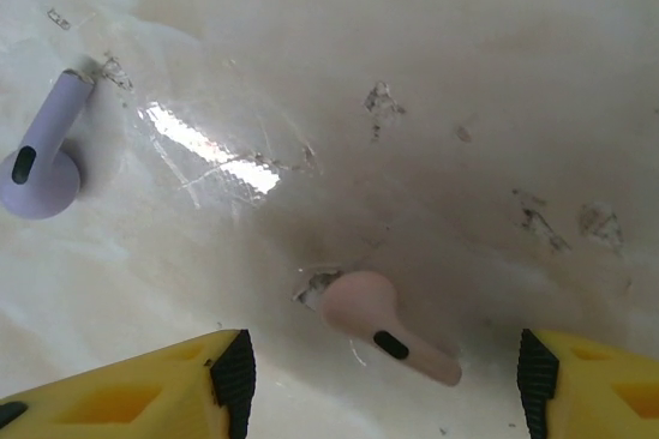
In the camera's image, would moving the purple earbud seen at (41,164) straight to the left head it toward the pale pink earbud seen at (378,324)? no
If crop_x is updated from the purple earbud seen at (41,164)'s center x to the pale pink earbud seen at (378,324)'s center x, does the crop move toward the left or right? right
